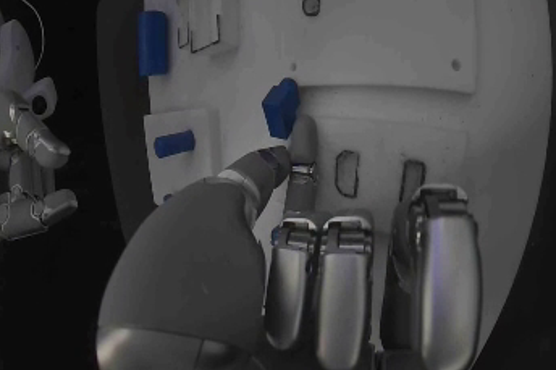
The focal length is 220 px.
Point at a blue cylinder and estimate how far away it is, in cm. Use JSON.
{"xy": [154, 28], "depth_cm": 19.5}
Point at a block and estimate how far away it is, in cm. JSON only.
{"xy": [280, 107], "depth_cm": 11.9}
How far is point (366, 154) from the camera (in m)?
0.112
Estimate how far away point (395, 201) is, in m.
0.106
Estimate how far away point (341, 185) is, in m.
0.125
